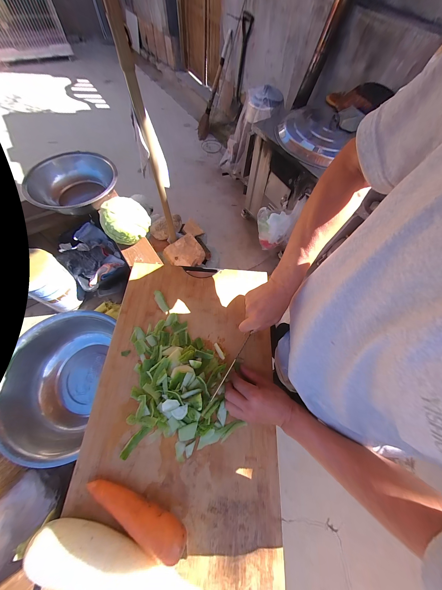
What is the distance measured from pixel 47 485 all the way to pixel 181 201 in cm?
175.8

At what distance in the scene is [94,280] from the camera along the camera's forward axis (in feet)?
2.084

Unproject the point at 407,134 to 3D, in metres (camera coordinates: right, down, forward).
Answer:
(0.177, -0.152, 0.189)

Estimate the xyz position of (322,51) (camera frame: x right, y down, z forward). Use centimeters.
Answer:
(67.6, -162.4, 133.1)

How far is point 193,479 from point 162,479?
0.178 feet

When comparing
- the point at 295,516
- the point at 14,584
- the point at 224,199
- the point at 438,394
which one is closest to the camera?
the point at 438,394

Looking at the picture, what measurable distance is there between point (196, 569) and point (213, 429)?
0.592ft

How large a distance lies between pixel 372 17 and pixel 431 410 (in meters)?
2.227

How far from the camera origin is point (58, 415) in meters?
0.498

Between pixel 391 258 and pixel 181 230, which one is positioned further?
pixel 181 230

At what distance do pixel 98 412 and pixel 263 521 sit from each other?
34.5 cm

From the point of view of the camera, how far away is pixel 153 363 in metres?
0.413

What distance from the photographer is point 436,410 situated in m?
0.155

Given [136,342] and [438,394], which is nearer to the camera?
[438,394]

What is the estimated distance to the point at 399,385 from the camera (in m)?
0.179

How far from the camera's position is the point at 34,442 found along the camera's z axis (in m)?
0.450

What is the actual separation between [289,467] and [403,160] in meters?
1.298

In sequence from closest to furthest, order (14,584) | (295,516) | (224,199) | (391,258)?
(391,258) < (14,584) < (295,516) < (224,199)

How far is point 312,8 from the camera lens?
4.821 feet

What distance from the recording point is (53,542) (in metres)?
0.284

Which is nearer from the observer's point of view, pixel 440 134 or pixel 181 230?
pixel 440 134

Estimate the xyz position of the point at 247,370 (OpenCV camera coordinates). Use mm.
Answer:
(55, 157, 412)

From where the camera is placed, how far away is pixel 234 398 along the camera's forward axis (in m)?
0.359
